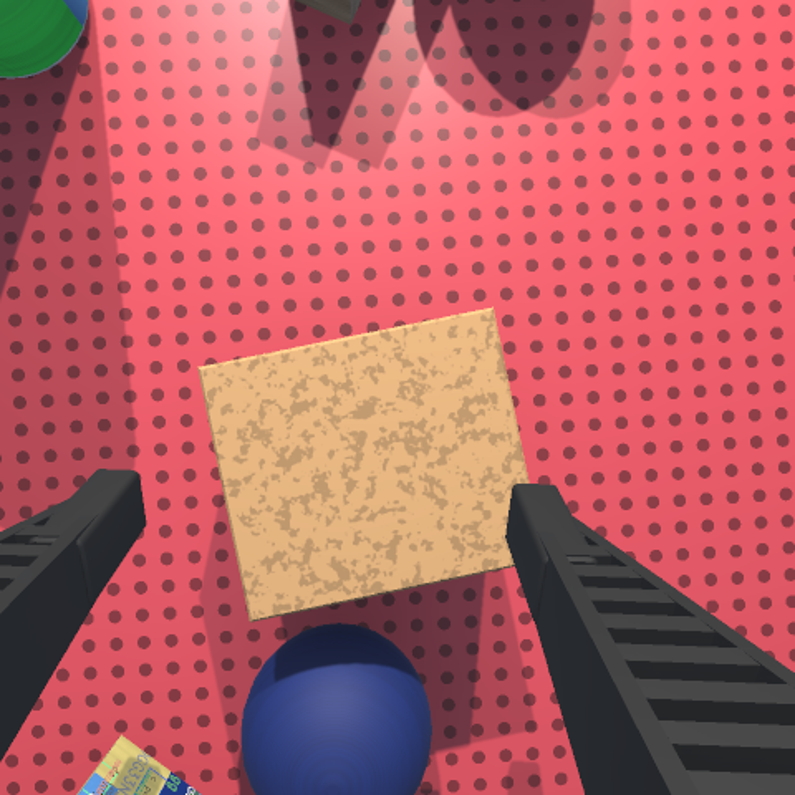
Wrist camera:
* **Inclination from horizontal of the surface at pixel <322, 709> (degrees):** 36
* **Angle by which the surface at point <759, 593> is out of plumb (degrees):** 90
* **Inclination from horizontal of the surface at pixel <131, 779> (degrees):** 90
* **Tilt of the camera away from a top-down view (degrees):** 4
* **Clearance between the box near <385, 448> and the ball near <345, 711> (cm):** 1.8
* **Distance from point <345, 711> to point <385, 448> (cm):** 7.1
